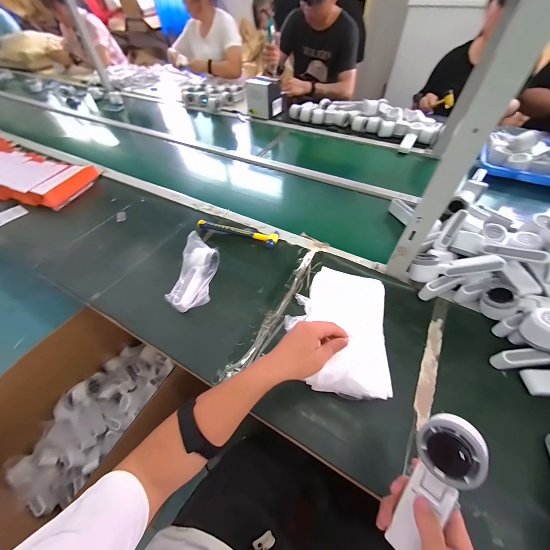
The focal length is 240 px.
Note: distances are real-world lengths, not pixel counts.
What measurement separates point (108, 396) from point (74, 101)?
189.3cm

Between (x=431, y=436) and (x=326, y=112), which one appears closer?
(x=431, y=436)

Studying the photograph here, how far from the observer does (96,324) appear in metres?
0.765

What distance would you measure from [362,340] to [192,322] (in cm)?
38.6

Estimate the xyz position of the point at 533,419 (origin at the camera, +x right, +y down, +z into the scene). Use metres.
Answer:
(0.441, 0.247, 0.409)

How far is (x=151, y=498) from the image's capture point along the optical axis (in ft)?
0.985

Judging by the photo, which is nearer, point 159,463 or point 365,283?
point 159,463

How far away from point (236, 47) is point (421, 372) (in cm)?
193.9

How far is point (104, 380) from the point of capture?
0.816 metres

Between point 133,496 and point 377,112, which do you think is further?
point 377,112

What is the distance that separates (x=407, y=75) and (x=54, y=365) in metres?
2.641

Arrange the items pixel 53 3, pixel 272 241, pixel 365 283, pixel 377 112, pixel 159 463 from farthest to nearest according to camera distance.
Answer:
pixel 53 3
pixel 377 112
pixel 272 241
pixel 365 283
pixel 159 463

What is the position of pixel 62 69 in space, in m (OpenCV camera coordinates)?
(-1.648, -1.590, 1.860)

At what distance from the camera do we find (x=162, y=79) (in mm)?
1619

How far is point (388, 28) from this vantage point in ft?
6.356

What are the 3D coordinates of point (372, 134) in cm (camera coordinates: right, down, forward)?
(43.6, -63.1, 107.5)

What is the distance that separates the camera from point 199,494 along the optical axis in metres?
0.500

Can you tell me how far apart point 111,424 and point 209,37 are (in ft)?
6.831

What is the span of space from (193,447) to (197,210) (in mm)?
658

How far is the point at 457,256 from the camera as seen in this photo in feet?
1.837

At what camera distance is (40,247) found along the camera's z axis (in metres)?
0.854

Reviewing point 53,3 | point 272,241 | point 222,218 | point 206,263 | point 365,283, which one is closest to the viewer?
point 365,283

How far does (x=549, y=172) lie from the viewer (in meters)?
0.777
